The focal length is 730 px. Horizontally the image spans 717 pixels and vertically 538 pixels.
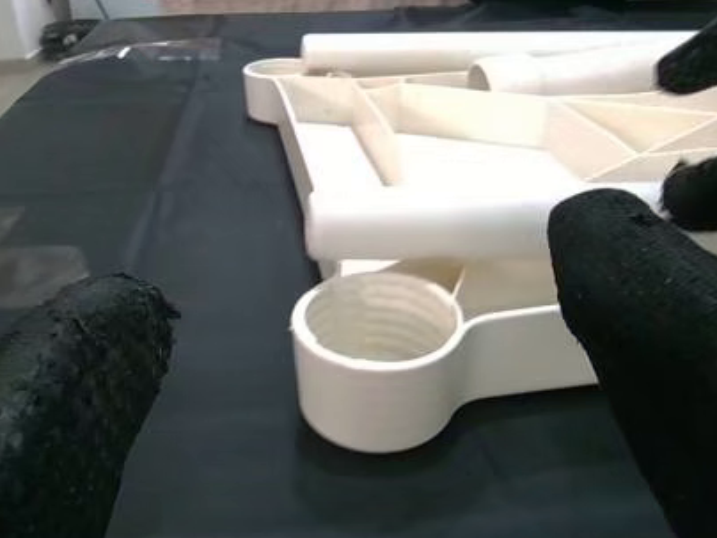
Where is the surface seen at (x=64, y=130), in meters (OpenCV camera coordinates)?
(-0.213, -0.100, 0.515)

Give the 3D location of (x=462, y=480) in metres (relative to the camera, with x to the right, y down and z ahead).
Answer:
(0.031, 0.063, 0.222)

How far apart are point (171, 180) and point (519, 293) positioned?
24.5 cm

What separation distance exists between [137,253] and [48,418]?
0.294 meters

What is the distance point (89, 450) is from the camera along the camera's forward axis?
0.075 metres

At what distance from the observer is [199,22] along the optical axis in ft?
2.814

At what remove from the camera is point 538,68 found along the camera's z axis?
1.531ft

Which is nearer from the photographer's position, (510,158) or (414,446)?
(414,446)

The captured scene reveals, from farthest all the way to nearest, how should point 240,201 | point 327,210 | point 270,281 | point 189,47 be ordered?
point 189,47
point 240,201
point 270,281
point 327,210

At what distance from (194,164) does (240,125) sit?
7.5 cm

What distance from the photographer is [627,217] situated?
92mm

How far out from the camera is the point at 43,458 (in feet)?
0.216

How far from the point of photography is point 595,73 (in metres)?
0.467

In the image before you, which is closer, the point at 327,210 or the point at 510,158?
the point at 327,210

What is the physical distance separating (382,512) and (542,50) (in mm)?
386

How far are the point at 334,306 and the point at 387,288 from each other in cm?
1.9

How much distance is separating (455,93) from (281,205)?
15.0 centimetres

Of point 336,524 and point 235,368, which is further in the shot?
point 235,368

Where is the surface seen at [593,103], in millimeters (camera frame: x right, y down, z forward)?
(143, -100, 438)

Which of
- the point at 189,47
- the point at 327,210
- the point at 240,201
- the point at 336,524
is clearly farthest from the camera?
the point at 189,47

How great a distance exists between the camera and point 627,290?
8.4 centimetres

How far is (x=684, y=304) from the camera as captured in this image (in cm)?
7.4

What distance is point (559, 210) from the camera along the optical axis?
10.4 centimetres
